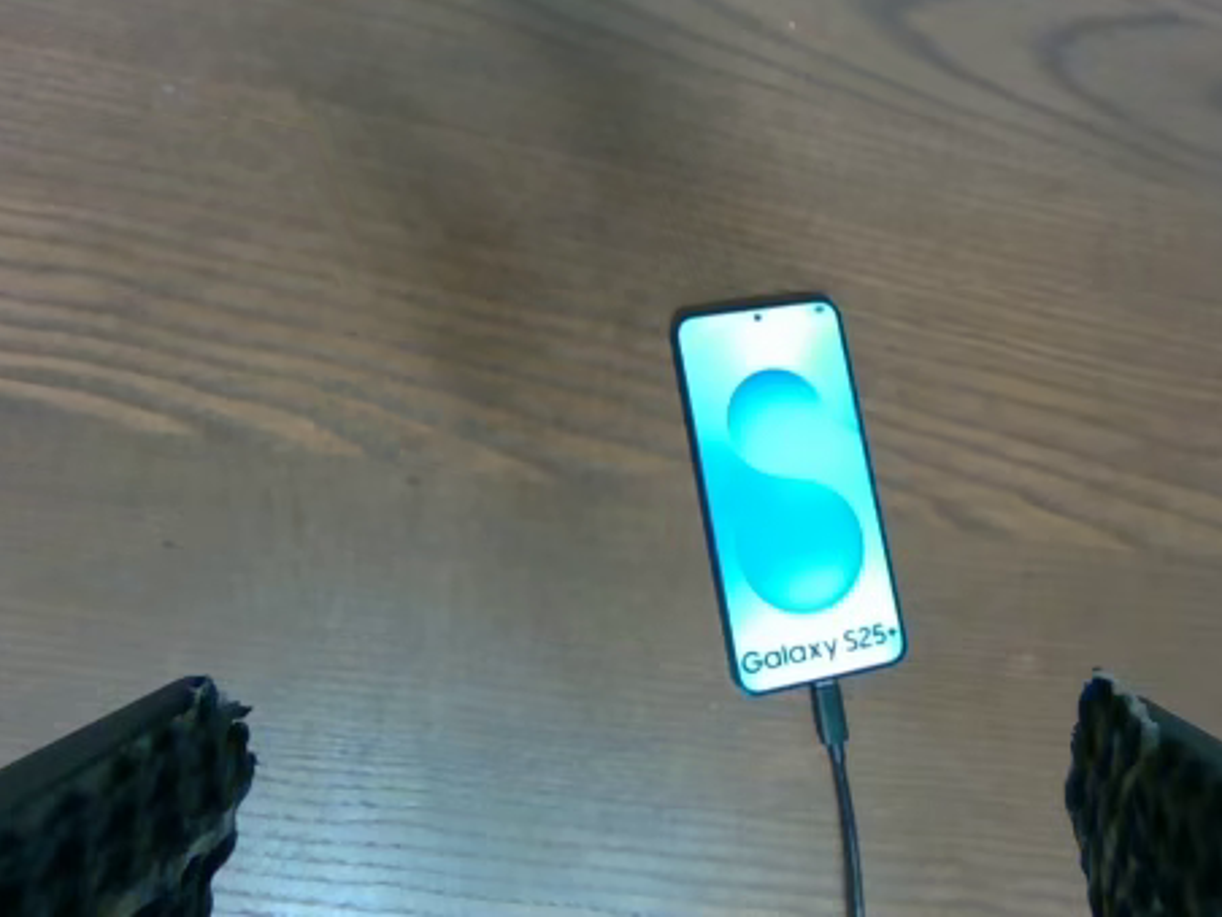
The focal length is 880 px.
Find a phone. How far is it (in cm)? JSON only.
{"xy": [812, 623], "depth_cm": 35.7}
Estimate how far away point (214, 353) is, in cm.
33.2
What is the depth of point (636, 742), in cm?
34.3
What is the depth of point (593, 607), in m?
0.35
